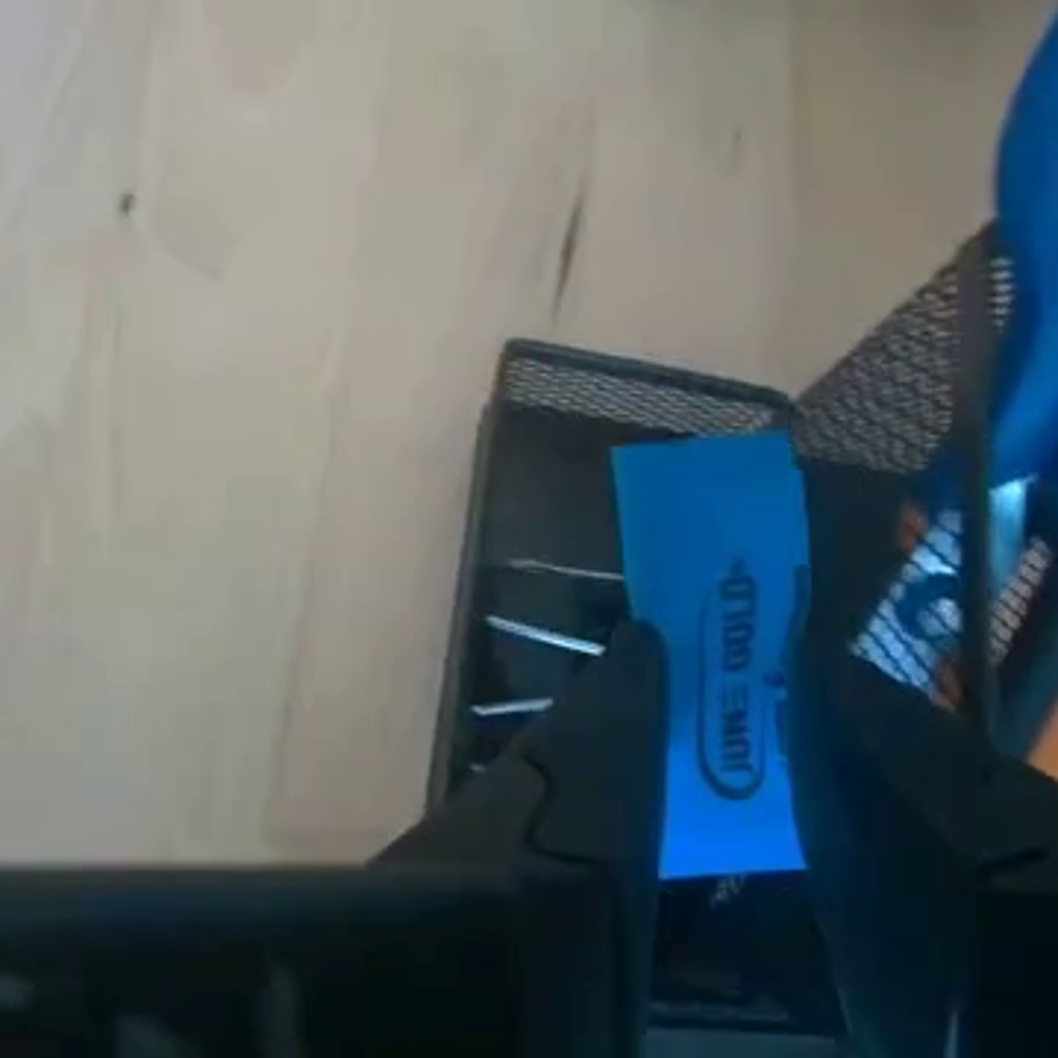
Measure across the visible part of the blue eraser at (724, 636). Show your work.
Real span: about 5.0 cm
Edge pixels: (703, 438), (749, 871)
Apparent span = sqrt((749 - 703)^2 + (871 - 438)^2) = 435 px
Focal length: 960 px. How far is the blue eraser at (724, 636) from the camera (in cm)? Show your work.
Depth = focal length * real span / apparent span = 960 * 5.0 / 435 = 11.0 cm
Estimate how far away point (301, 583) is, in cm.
18.3
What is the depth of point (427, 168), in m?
0.21
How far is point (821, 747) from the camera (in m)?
0.09
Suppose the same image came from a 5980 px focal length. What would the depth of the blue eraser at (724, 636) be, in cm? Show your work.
Depth = focal length * real span / apparent span = 5980 * 5.0 / 435 = 68.7 cm
